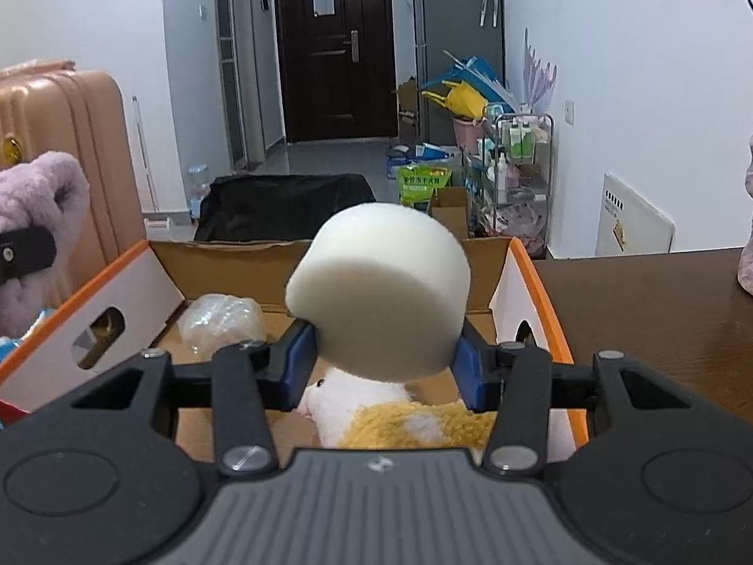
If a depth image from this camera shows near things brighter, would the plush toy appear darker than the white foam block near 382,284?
yes
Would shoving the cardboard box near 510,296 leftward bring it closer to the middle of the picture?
yes
